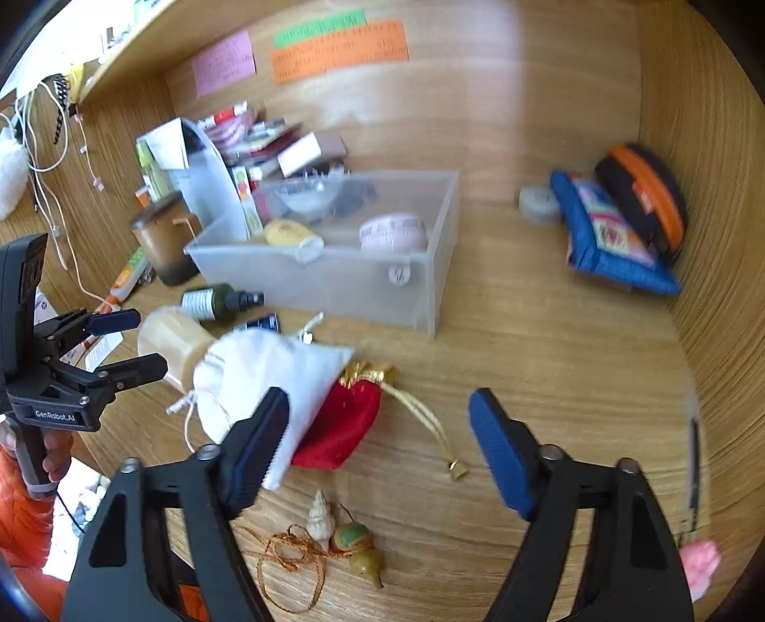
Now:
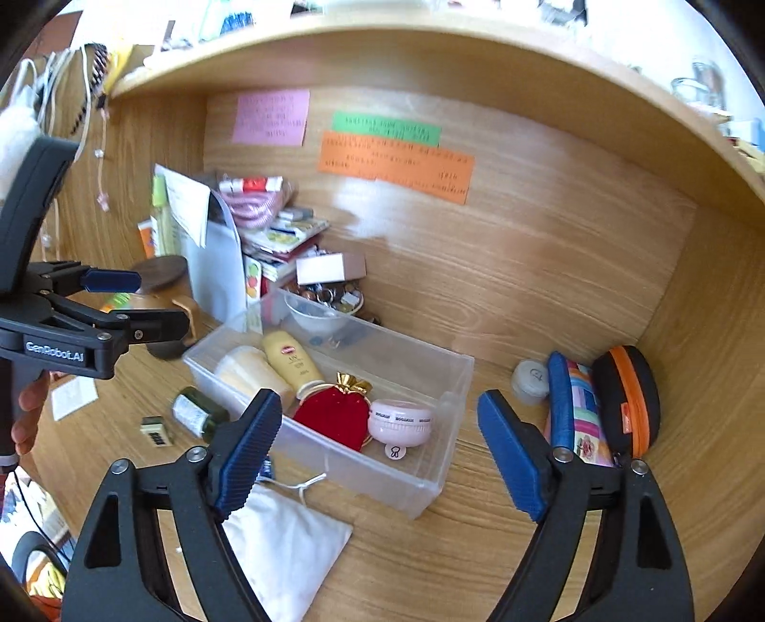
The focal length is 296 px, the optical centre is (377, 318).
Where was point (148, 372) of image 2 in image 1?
[166, 299]
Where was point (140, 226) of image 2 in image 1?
[137, 194]
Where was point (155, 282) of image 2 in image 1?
[154, 210]
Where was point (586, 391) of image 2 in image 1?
[596, 192]
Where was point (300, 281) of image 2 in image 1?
[285, 172]
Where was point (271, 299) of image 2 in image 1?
[264, 197]
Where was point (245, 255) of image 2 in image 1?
[230, 167]
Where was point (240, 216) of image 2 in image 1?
[218, 140]
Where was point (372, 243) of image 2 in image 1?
[343, 124]
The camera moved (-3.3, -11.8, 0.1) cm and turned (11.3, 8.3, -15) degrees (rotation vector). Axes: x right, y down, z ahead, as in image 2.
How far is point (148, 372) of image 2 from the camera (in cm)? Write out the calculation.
Same point in image 1: (166, 299)
Lens distortion: too large to triangulate
Estimated depth ~ 29.5 cm
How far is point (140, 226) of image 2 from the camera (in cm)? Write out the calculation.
Same point in image 1: (137, 194)
Lens distortion: too large to triangulate
Estimated depth ~ 34.9 cm
